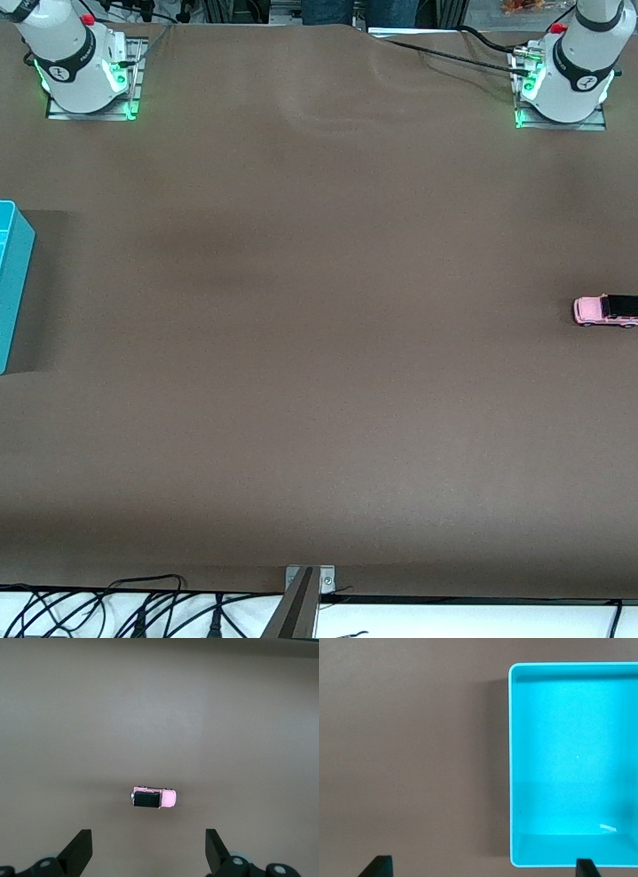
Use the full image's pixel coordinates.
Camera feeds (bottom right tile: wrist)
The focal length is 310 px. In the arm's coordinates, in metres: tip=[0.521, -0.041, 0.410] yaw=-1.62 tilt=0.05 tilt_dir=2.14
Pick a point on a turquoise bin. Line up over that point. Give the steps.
Turquoise bin: pixel (591, 668)
Going straight down, the gripper lands at: (508, 750)
Error right in the image ~ 0.125 m
Error up in the image ~ 0.134 m
Image right, in the arm's axes = (cos(yaw), sin(yaw)) = (cos(-1.62), sin(-1.62)) = (-0.049, -0.999)
Image up, in the arm's axes = (-sin(yaw), cos(yaw)) = (0.999, -0.049)
Move = error right * image right + error up * image up = 0.125 * (-0.049, -0.999) + 0.134 * (0.999, -0.049) = (0.128, -0.131) m
Target = tip + move = (0.521, -0.041) + (0.128, -0.131) = (0.649, -0.172) m
Distance to move = sqrt(0.128**2 + (-0.131)**2) = 0.183 m
Lined up to begin with (within 0.02 m)? 0.183 >= 0.02, so no
